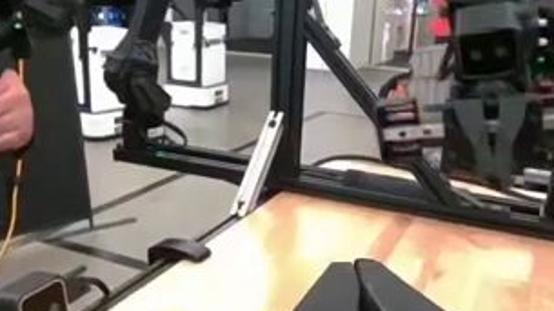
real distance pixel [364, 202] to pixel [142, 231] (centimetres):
216.6
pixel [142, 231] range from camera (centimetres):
276.9
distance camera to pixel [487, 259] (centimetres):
60.9
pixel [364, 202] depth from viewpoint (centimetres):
75.8
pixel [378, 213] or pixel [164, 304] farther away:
pixel [378, 213]
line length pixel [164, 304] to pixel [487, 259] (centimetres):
33.9
